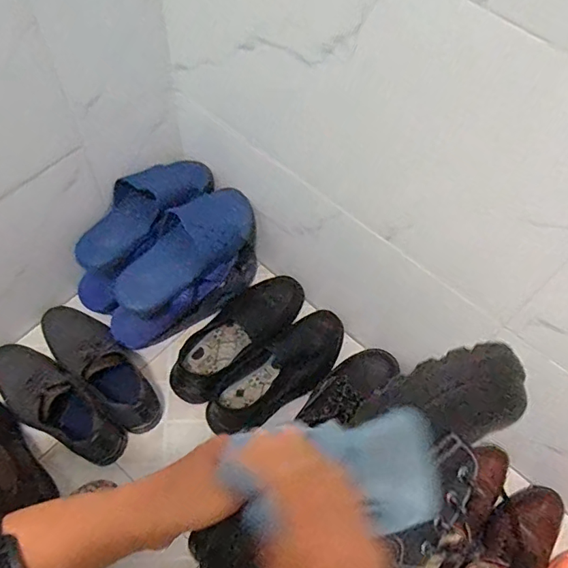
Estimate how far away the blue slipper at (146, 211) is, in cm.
83.0
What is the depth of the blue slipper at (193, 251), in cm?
78.8
